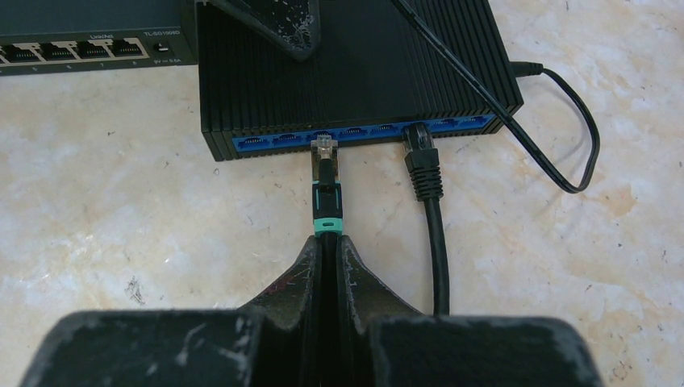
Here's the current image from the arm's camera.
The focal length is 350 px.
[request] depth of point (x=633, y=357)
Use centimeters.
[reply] 15.2 cm
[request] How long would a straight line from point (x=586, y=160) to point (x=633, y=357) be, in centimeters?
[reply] 9.4 cm
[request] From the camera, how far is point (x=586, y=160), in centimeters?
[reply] 18.1 cm
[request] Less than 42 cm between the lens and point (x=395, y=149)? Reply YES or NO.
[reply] YES
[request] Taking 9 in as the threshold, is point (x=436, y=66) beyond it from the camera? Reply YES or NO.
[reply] NO
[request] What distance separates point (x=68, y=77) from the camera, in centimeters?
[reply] 16.6 cm
